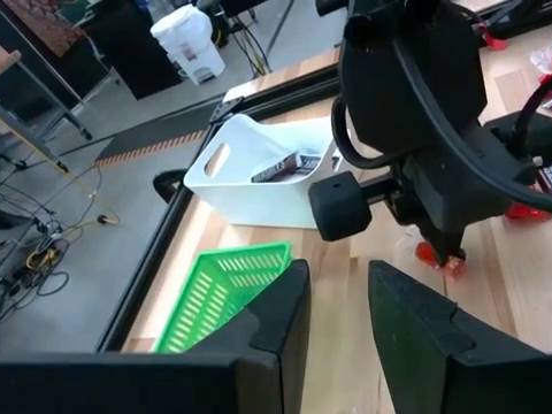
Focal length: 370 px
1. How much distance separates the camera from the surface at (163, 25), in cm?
337 centimetres
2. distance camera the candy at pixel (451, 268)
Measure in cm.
30 centimetres
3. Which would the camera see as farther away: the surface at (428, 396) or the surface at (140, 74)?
The surface at (140, 74)
